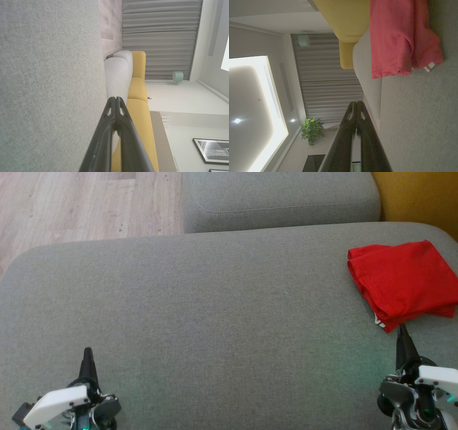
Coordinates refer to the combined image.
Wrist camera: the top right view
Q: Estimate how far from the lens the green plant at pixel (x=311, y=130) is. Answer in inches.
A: 135.1 inches
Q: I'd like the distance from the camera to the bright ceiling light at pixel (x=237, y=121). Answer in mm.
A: 2291 millimeters
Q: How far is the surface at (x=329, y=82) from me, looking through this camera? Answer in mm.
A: 3941 millimeters
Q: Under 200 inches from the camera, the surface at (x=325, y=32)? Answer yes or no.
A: yes
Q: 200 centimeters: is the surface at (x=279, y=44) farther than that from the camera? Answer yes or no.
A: yes
